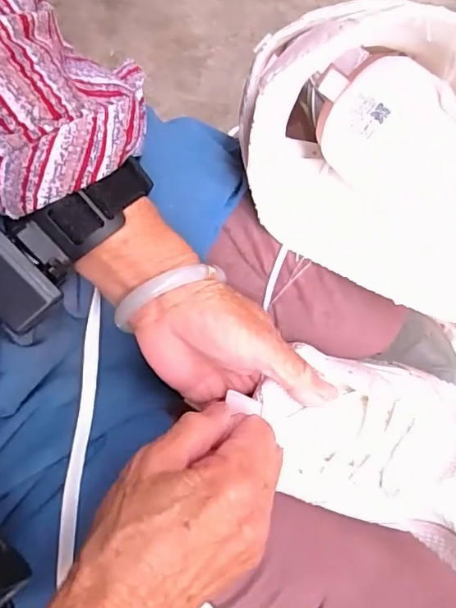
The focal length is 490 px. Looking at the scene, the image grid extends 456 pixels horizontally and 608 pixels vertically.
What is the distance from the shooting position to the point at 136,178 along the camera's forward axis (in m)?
0.281

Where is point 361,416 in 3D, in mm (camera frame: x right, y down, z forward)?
(79, 64, 290)

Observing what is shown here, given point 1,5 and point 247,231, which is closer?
point 1,5

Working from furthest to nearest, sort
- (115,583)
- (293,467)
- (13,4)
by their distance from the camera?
1. (293,467)
2. (13,4)
3. (115,583)

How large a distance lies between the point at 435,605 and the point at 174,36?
81.7cm

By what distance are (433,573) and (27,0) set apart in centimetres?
47.3

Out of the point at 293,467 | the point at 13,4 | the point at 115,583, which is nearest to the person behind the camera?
the point at 115,583

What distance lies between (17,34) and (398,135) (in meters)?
0.207

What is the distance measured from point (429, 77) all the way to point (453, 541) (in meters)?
0.252

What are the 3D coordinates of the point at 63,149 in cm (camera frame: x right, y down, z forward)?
(-8.1, -7.9, 24.9)

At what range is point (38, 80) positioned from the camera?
0.819 feet

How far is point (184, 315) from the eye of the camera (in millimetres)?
278

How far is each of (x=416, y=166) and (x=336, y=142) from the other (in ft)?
0.167

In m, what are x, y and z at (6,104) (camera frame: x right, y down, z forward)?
(-0.106, -0.098, 0.241)

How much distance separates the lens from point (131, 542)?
22.7 cm

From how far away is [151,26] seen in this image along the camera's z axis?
0.785 m

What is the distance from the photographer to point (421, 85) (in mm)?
252

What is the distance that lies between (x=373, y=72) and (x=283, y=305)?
0.151 metres

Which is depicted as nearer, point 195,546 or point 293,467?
point 195,546

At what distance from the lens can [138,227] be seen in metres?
0.274

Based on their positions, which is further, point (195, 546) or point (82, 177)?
point (82, 177)

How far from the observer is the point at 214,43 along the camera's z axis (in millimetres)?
763

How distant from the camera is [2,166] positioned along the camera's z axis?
0.252 m
